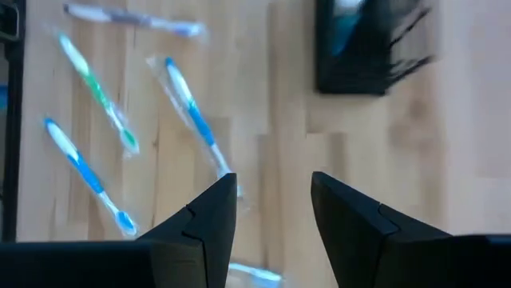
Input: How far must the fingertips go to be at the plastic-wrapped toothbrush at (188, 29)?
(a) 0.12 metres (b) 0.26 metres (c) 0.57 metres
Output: (b)
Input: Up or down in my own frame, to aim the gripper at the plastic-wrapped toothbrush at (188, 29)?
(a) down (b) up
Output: (b)
